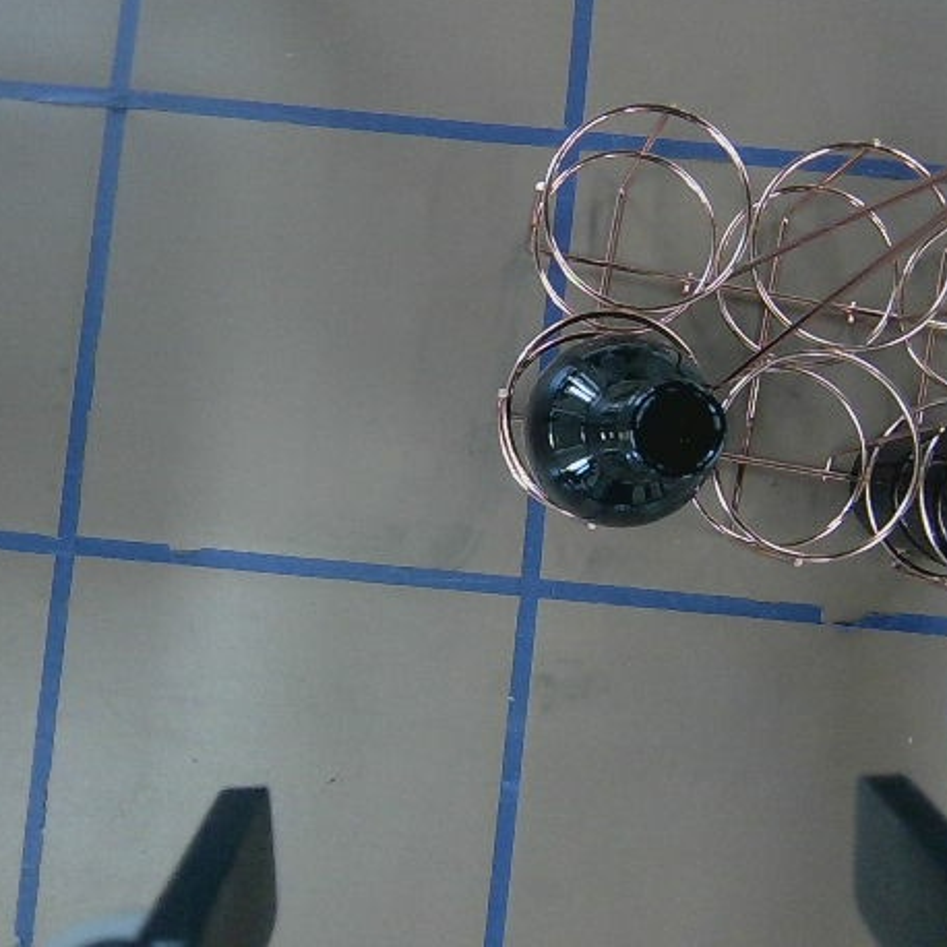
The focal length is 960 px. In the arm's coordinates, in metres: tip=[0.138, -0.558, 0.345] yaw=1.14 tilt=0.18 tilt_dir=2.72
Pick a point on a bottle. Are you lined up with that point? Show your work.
Bottle: at (627, 420)
Where the gripper would land: (514, 617)
Gap right in the picture ≈ 0.025 m
Gap up in the picture ≈ 0.074 m
Picture right, in the arm's axes = (cos(yaw), sin(yaw)) = (cos(1.14), sin(1.14)) = (0.418, 0.909)
Picture up, in the arm's axes = (-sin(yaw), cos(yaw)) = (-0.909, 0.418)
Move = gap right · picture right + gap up · picture up = 0.025 · (0.418, 0.909) + 0.074 · (-0.909, 0.418) = (-0.057, 0.054) m
New position = tip + move = (0.138, -0.558) + (-0.057, 0.054) = (0.081, -0.504) m
Distance to move = √((-0.057)² + 0.054²) = 0.079 m
Lined up (within 0.02 m)? 0.079 ≥ 0.02, so no
